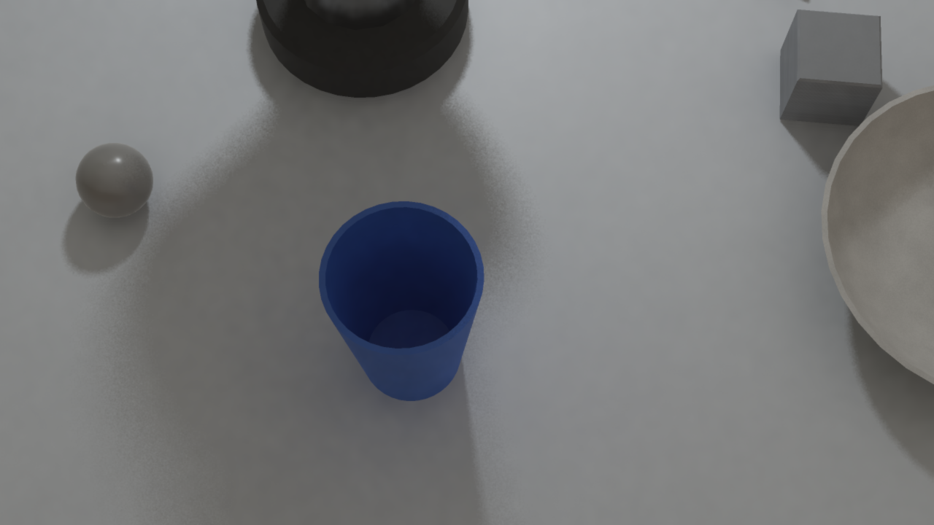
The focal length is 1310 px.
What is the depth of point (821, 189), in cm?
71.0
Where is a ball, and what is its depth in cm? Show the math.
Location: (114, 180)
Endpoints: (76, 180), (152, 180)
Apparent size = 152 - 76 = 76 px
Real size ≈ 3.9 cm
Distance = focal length * real size / apparent size = 1310 * 3.9 / 76 = 67.2 cm
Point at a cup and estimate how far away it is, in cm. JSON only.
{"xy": [403, 294], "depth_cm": 66.4}
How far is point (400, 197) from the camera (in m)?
0.709
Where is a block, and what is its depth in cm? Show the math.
Location: (830, 67)
Endpoints: (826, 122), (835, 12)
Apparent size = sqrt((835 - 826)^2 + (122 - 12)^2) = 110 px
Real size ≈ 6.0 cm
Distance = focal length * real size / apparent size = 1310 * 6.0 / 110 = 71.5 cm
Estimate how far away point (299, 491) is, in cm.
64.8
